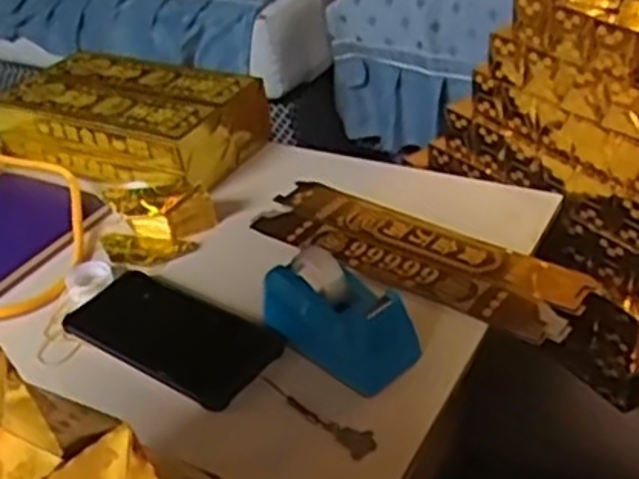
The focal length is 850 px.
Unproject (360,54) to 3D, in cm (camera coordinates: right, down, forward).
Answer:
(7.5, -33.6, 153.7)

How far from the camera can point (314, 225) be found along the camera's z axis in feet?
2.411

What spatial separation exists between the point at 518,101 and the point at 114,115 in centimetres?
37.9

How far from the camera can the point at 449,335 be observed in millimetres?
600

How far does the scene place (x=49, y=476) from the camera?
0.876ft

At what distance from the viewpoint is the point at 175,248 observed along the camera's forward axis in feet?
2.417

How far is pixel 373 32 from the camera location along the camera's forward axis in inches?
58.95

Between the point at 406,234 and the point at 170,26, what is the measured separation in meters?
0.958

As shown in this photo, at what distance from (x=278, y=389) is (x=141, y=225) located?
9.65 inches

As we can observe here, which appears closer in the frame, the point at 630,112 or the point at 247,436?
the point at 247,436

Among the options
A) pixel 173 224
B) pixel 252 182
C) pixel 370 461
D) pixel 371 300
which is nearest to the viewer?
pixel 370 461

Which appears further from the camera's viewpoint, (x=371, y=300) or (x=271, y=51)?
(x=271, y=51)

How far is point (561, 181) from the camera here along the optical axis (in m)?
0.744

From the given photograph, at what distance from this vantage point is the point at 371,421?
542 mm

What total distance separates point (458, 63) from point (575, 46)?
30.74 inches

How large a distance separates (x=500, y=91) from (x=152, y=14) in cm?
93.7

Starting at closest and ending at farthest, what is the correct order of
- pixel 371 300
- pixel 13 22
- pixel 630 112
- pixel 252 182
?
pixel 371 300
pixel 630 112
pixel 252 182
pixel 13 22

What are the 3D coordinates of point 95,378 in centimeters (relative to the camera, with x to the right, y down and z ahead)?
(-15.6, 9.7, 60.0)

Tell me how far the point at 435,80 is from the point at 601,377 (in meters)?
0.841

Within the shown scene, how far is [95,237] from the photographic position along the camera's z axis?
0.763 meters

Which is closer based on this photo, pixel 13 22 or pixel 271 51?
pixel 271 51

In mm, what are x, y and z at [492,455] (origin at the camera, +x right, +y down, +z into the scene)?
(178, 222, 873)

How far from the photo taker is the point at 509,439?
862mm
